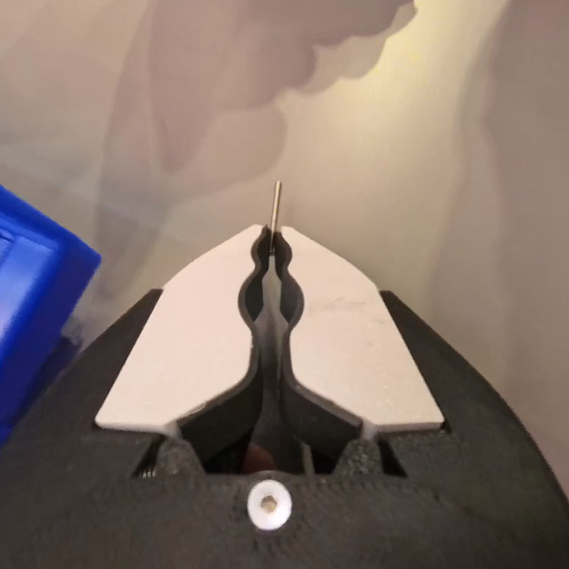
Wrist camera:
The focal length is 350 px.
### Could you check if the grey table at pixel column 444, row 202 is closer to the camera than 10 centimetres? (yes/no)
No.

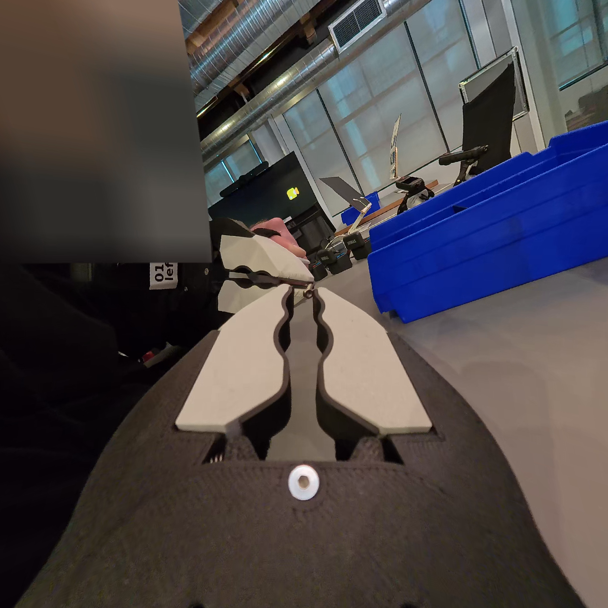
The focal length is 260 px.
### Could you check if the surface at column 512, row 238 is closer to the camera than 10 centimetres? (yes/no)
No.

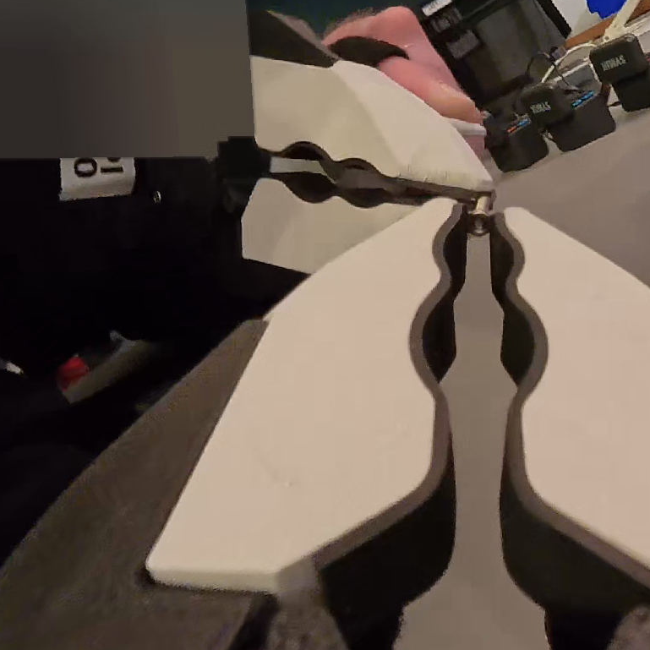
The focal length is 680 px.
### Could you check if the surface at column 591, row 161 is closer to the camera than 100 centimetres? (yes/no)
Yes.

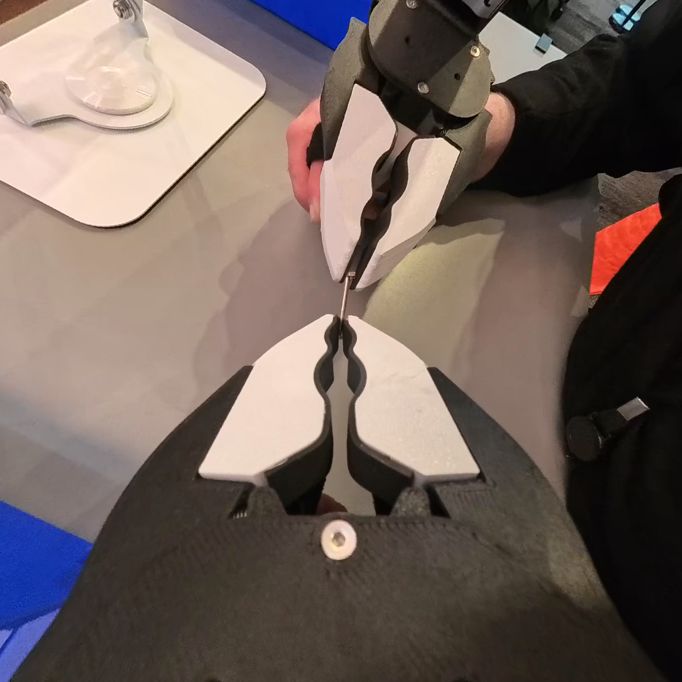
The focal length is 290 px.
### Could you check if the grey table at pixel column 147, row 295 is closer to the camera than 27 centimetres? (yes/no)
Yes.

